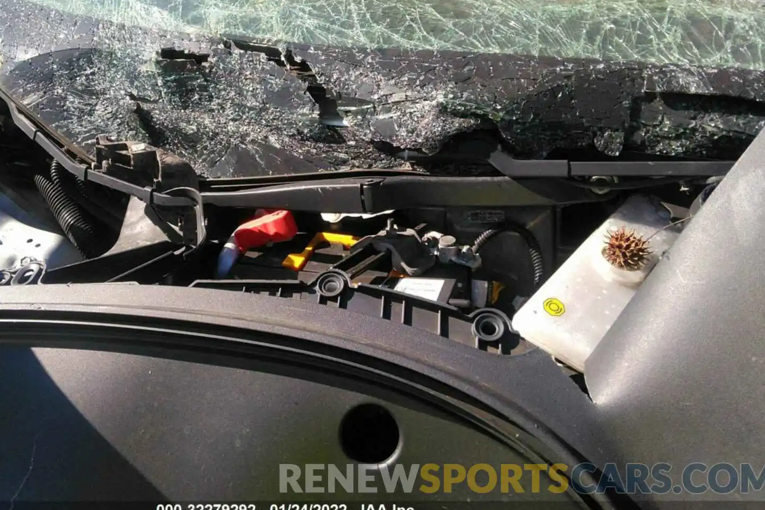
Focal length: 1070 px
Compute the depth of the black corrugated hose at pixel (72, 214) in camera coordinates. (in cm) No need to be exact. Don't use digits. Answer: One hundred seventy-two centimetres
How much distance lies between the yellow plastic component at pixel (313, 244) and the black corrugated hose at pixel (72, 214), point to point? (in cm) No need to be exact. Don't use digits. Answer: Forty-three centimetres
Could you tell me how long the red plastic cap at pixel (264, 230) is in the real world? (in cm) No need to be exact. Don't use digits. Answer: Ten centimetres
Do you know how wide the black corrugated hose at pixel (72, 214) is? (in cm) No need to be exact. Don't use digits. Answer: Four centimetres
How far is the white coolant reservoir at pixel (596, 282) to the red plastic cap at pixel (264, 230)? (in cm) No need to be exact. Don't use digits. Answer: Forty-six centimetres
